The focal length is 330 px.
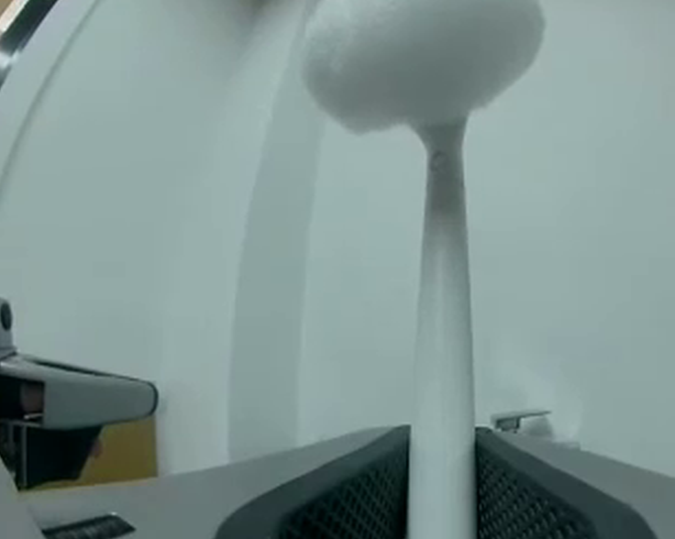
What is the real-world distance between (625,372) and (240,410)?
2.847 feet

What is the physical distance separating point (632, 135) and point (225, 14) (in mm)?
1615

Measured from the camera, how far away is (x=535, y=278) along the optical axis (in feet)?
1.97

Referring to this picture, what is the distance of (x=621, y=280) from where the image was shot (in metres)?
0.48

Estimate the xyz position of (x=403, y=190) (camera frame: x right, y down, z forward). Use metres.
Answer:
(0.168, -0.211, 0.857)

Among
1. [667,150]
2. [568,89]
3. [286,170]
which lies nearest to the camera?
[667,150]

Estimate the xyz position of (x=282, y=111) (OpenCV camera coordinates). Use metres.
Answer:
(-0.189, -0.484, 1.006)

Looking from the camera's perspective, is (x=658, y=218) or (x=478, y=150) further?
(x=478, y=150)

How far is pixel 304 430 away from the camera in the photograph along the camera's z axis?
915 mm

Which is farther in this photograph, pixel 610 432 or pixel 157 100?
pixel 157 100

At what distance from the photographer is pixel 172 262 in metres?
1.15

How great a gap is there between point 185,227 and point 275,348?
548mm

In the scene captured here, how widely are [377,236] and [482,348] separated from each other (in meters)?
0.40

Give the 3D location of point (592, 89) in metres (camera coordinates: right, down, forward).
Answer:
(0.587, -0.448, 0.574)

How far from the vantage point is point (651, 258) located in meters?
0.45

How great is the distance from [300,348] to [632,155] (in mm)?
983

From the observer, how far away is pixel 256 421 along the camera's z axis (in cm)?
85.1

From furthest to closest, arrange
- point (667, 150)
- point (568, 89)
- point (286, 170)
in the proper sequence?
point (286, 170) → point (568, 89) → point (667, 150)

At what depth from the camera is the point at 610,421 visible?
44.9 centimetres

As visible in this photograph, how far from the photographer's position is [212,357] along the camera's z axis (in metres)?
0.90

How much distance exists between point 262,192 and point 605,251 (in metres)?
0.87

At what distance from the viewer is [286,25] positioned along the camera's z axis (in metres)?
1.12
